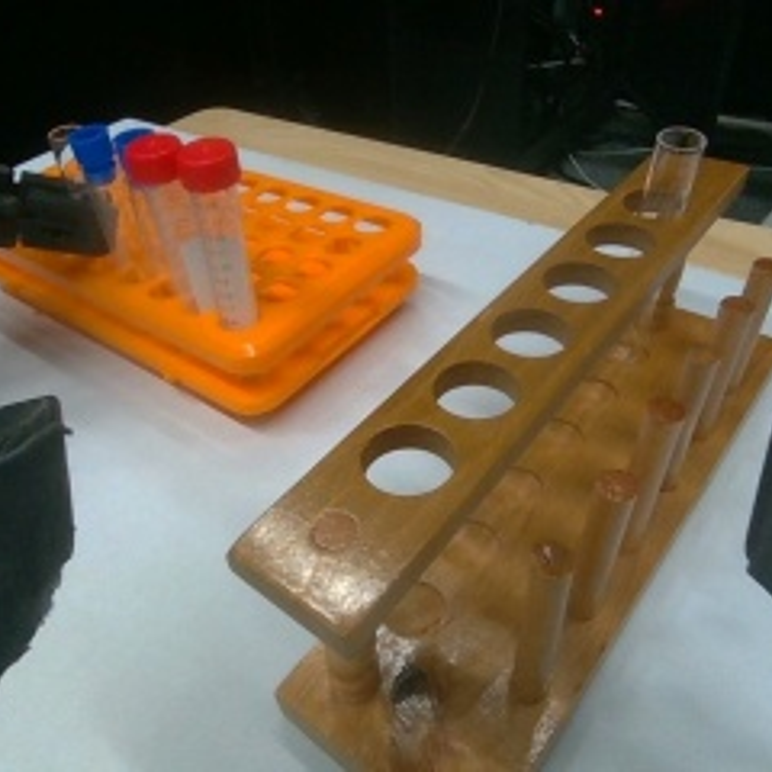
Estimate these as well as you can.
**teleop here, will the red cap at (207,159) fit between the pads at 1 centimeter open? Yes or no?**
No

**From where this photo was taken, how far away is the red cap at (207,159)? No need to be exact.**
About 23 centimeters.

